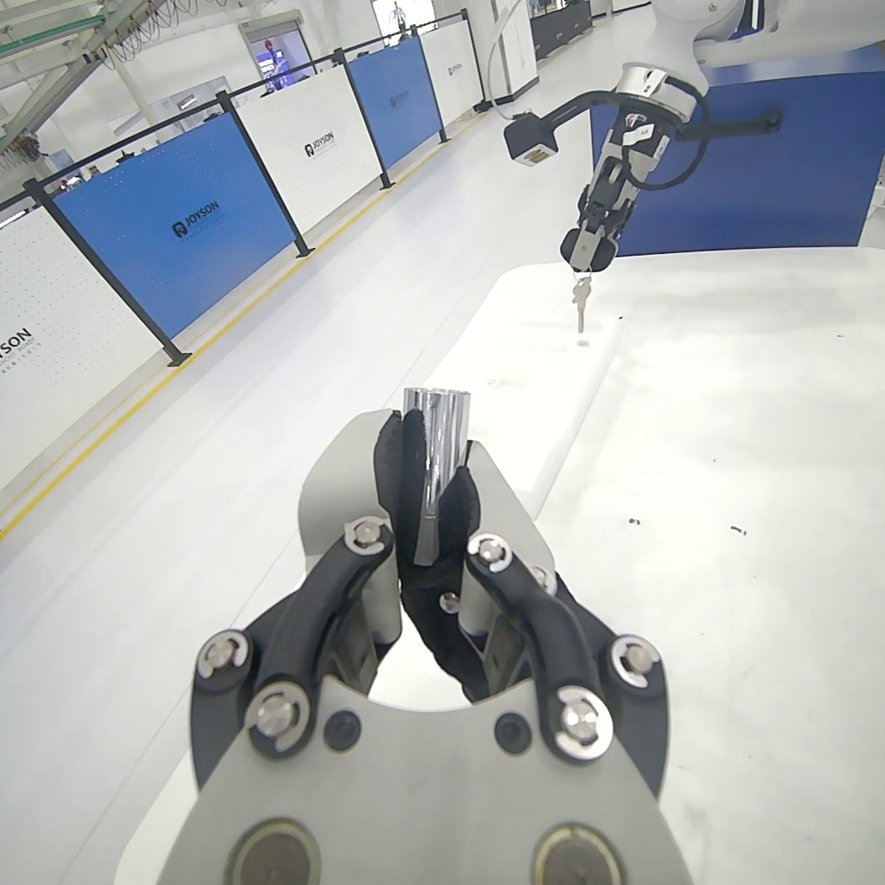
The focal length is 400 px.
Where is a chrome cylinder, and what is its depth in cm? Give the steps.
Pixel: (443, 410)
Edge pixels: (436, 389), (436, 558)
Apparent size = 558 - 389 = 169 px
Real size ≈ 5.0 cm
Depth = focal length · real size / apparent size = 400 · 5.0 / 169 = 11.8 cm
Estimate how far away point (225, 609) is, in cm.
121.7
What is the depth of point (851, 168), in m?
0.498
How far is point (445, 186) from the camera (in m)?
3.445
